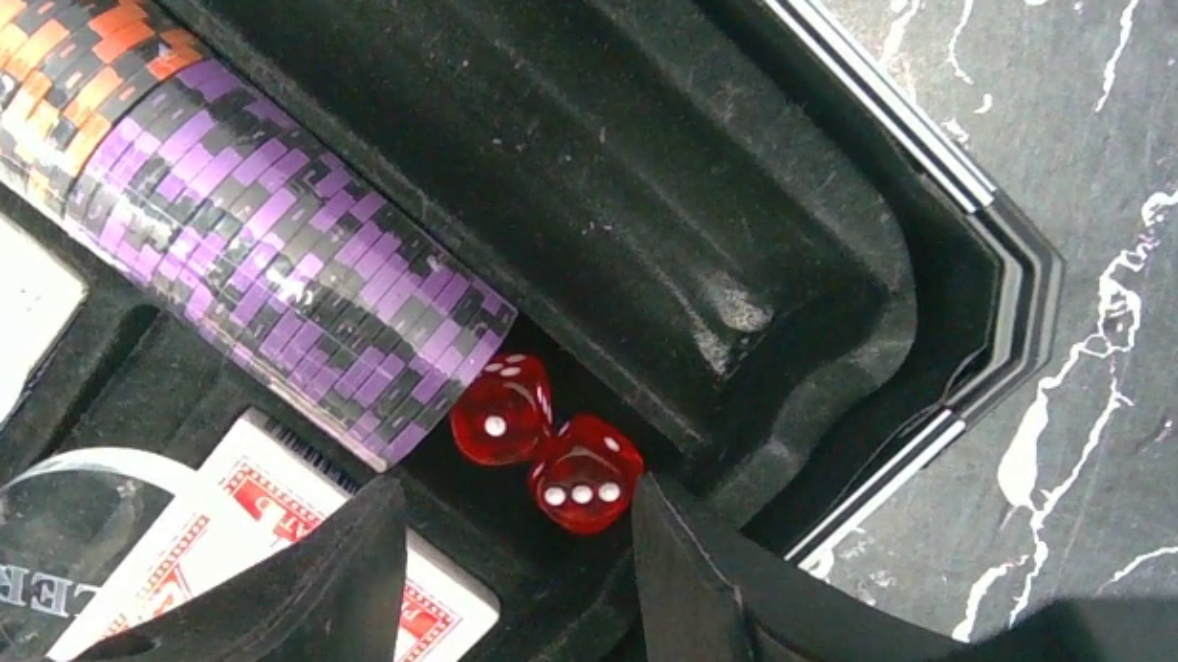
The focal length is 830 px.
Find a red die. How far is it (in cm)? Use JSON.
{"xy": [588, 469], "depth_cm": 16.3}
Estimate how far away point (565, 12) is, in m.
0.139
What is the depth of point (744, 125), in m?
0.131
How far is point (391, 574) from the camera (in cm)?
13.1
